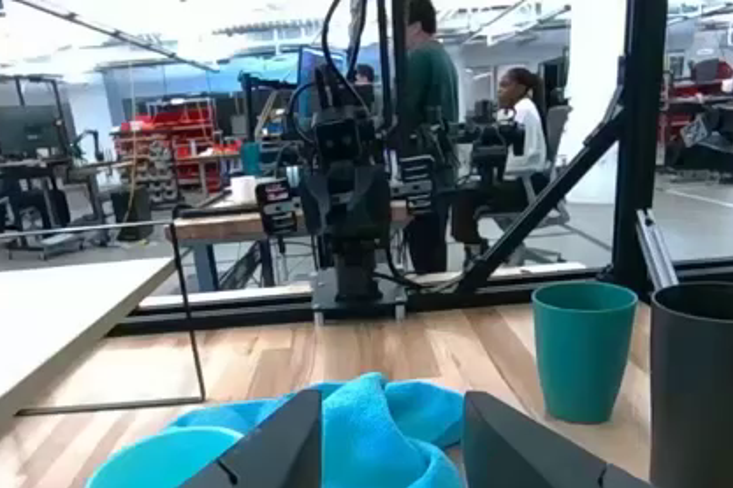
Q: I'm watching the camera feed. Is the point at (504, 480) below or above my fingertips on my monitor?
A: In the picture, the point at (504, 480) is below the fingertips.
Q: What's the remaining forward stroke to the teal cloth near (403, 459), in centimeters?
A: Approx. 22.2 centimeters.
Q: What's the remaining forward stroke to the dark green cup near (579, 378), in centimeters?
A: Approx. 30.6 centimeters.
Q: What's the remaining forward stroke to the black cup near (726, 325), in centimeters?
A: Approx. 18.8 centimeters.
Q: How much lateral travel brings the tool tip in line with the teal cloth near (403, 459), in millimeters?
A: Best guess: 24 millimeters right.
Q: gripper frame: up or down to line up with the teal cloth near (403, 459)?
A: Move the gripper down.
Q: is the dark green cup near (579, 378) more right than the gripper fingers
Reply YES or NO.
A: YES
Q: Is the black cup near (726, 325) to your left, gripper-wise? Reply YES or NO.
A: NO
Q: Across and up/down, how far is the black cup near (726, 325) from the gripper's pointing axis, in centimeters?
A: You'd move 19.1 centimeters right and 5.0 centimeters down.
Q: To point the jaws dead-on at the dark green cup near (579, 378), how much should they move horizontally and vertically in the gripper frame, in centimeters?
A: You'd move 16.7 centimeters right and 13.8 centimeters down.
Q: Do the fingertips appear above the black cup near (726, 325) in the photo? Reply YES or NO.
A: NO.
